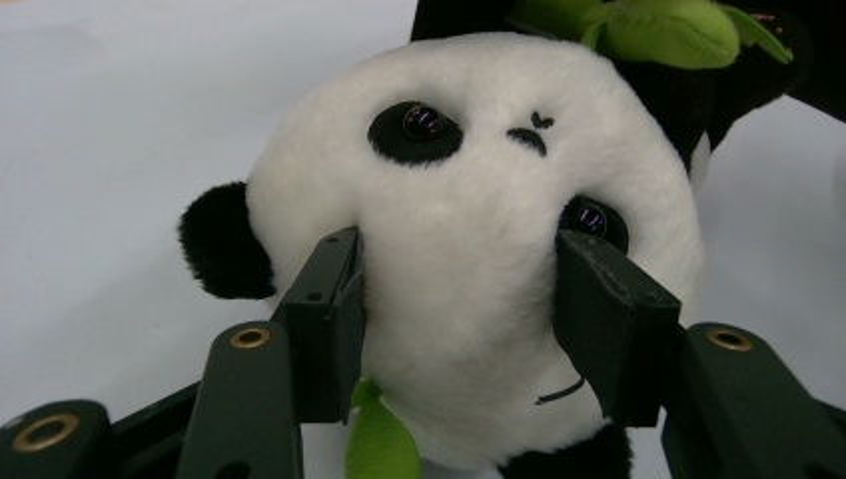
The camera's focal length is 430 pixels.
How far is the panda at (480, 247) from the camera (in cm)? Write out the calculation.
Physical span: about 11.5 cm
Edge pixels: (376, 383), (617, 72)
Span in pixels = sqrt((617 - 376)^2 + (383 - 72)^2) = 393 px
Distance = focal length * physical span / span in pixels = 430 * 11.5 / 393 = 12.6 cm
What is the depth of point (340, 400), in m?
0.07
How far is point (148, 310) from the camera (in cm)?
16.4
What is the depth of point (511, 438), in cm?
12.3
